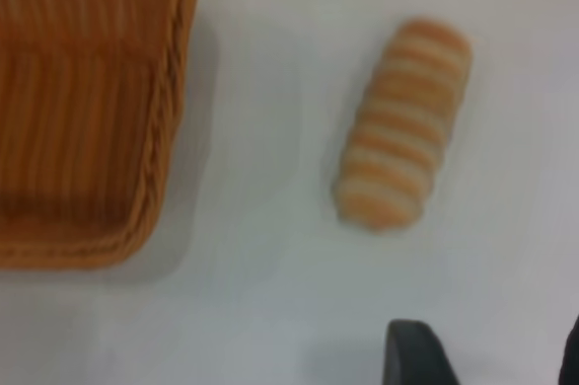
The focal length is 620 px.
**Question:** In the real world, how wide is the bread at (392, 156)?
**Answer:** Around 62 millimeters across.

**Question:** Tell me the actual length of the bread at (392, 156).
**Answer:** Best guess, 147 millimeters.

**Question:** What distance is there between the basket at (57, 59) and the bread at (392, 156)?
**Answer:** About 255 millimeters.

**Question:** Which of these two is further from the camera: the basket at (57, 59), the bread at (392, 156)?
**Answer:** The basket is farther.

